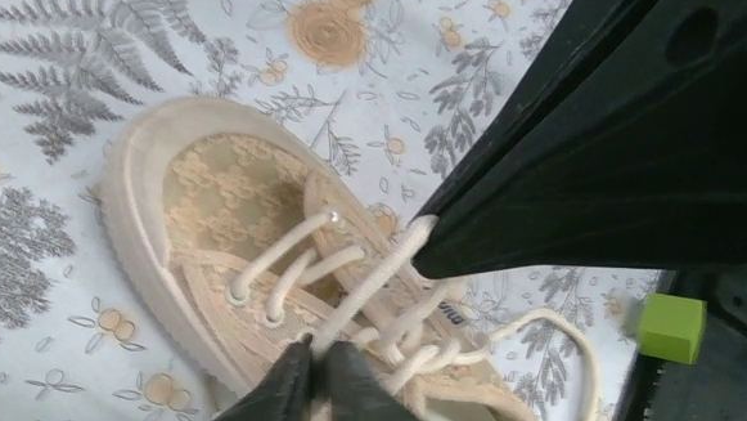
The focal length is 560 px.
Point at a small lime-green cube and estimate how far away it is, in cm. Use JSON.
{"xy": [674, 316], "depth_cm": 28.6}
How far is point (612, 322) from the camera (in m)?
0.298
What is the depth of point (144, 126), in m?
0.214
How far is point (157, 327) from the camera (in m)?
0.241
